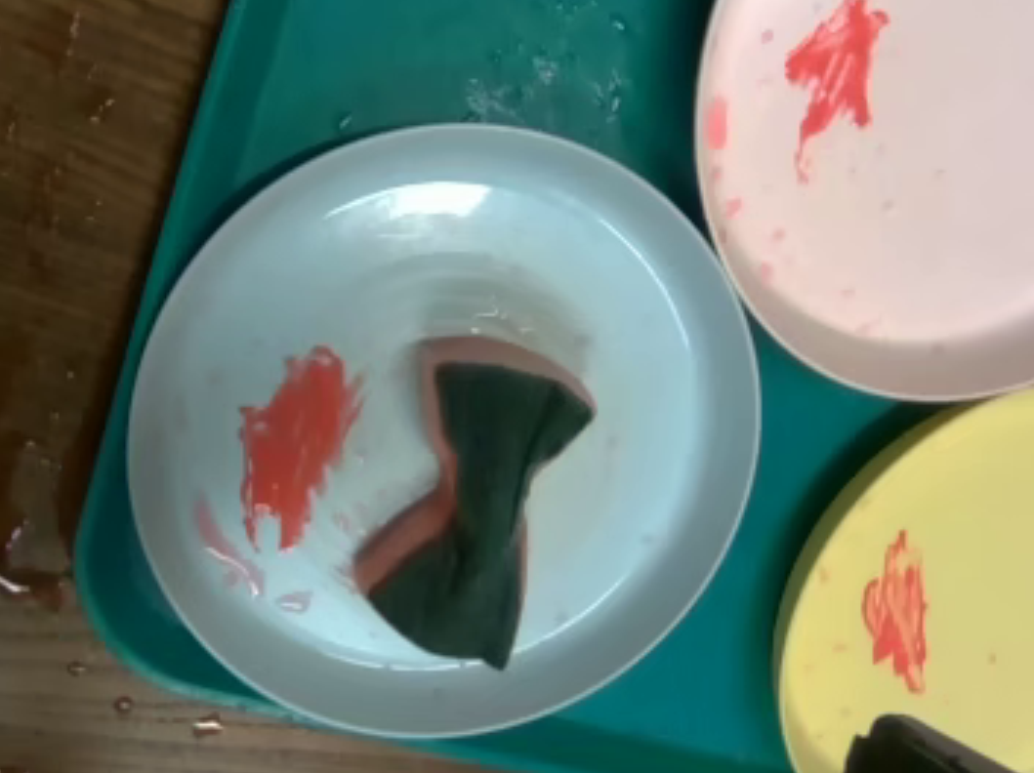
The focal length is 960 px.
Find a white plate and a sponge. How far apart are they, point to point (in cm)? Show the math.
White plate: pixel (455, 229), depth ≈ 27.6 cm
Sponge: pixel (508, 405), depth ≈ 26.4 cm
Difference across the image ≈ 5.3 cm
Depth difference = 27.6 − 26.4 = 1.2 cm
Total distance = √(difference across the image² + depth difference²) = √(5.3² + 1.2²) = 5.4 cm
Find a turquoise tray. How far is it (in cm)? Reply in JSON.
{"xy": [434, 7], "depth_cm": 26.0}
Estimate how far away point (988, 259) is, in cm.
30.0
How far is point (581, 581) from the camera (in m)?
0.32
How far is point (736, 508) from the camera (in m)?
0.29
